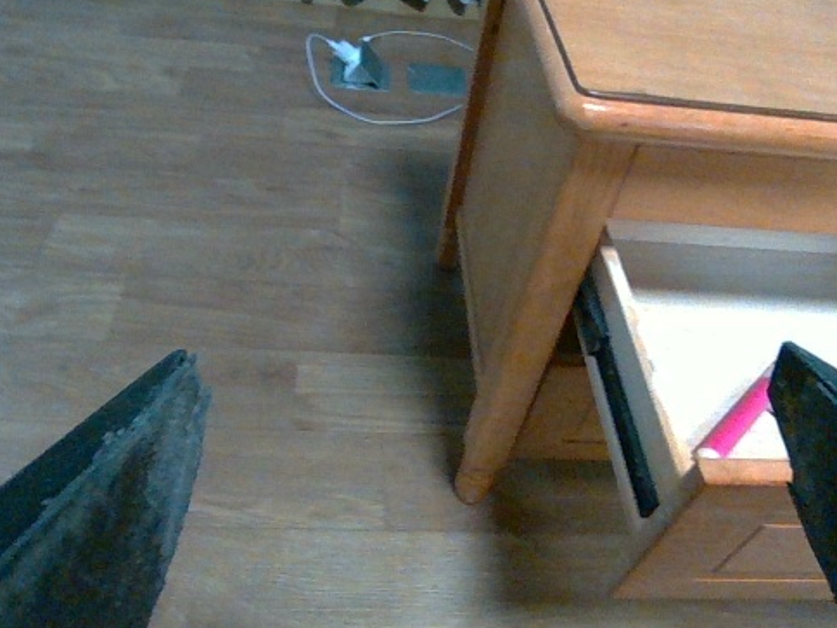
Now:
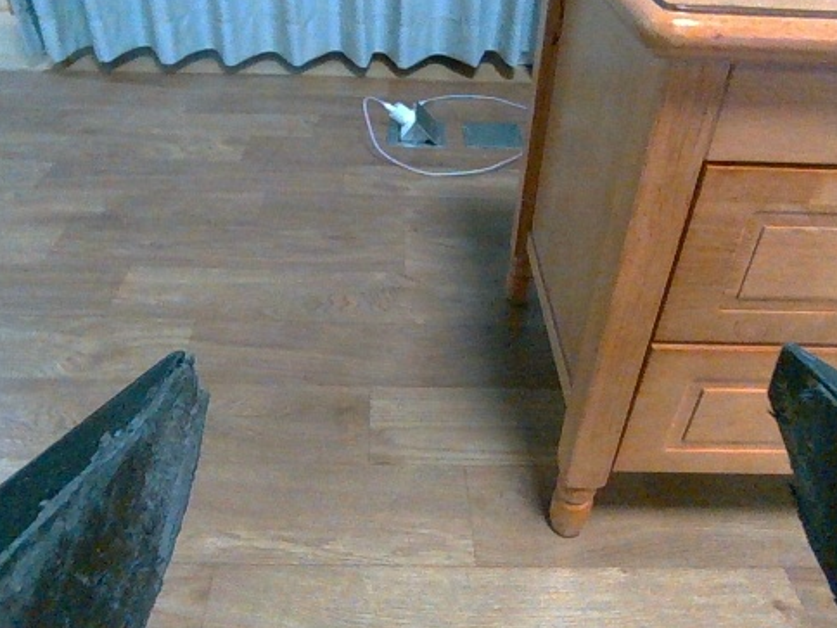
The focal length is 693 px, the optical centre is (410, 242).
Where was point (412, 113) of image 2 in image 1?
[357, 52]
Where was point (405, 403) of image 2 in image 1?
[330, 369]
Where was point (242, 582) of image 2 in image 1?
hidden
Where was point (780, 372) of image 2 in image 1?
on the gripper
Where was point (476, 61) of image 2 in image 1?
out of view
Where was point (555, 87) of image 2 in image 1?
[490, 80]
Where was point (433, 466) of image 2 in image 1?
[352, 432]
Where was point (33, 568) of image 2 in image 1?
on the gripper
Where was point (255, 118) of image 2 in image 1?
[193, 46]
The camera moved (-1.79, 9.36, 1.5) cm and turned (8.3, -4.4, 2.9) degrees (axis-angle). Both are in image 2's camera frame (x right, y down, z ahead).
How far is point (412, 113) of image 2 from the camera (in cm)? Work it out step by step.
Same point in image 1: (357, 52)
Lens distortion: small
With the camera's turn undone = (357, 52) rotated by (-8.3, 4.4, -2.9) degrees = (404, 158)
Shift in y = 158 - 113 = 45 px
Pixels from centre = 158 - 242 = -84 px
Depth = (focal length * move down - pixels from centre * move ahead) / shift = (693 * 9.36 - (-84) * 1.5) / 45 = (6486.48 - (-126)) / 45 = 6612.48 / 45 = 146.9 cm
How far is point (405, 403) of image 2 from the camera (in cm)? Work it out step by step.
Same point in image 1: (330, 369)
Lens distortion: small
With the camera's turn undone = (330, 369) rotated by (-8.3, 4.4, -2.9) degrees = (391, 478)
Shift in y = 478 - 403 = 75 px
Pixels from centre = 478 - 242 = 236 px
Depth = (focal length * move down - pixels from centre * move ahead) / shift = (693 * 9.36 - 236 * 1.5) / 75 = (6486.48 - 354) / 75 = 6132.48 / 75 = 81.8 cm
